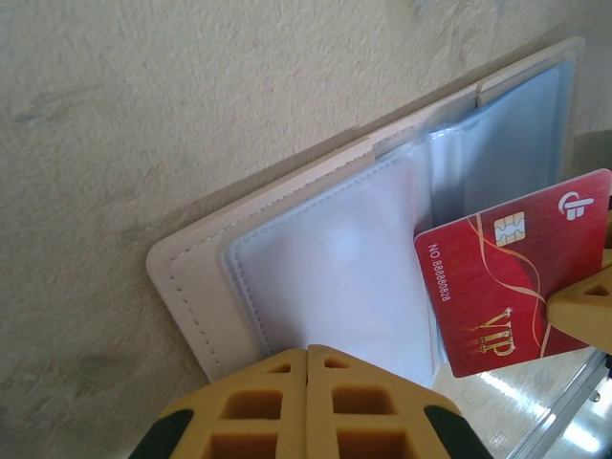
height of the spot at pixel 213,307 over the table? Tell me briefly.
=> Its height is 0.0 centimeters.
